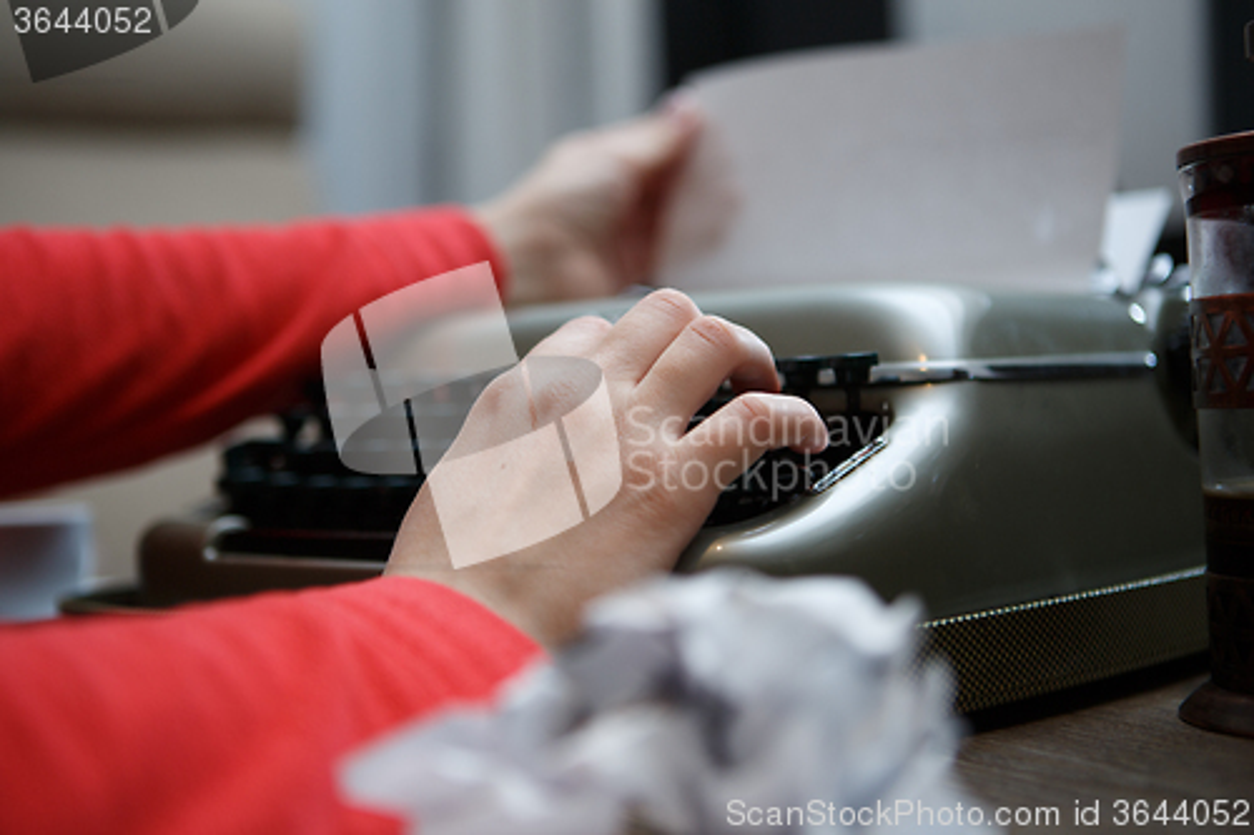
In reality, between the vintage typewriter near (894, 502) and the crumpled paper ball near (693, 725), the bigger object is the vintage typewriter.
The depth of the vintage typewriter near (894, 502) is 0.450 m.
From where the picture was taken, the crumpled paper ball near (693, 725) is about 0.302 m away.
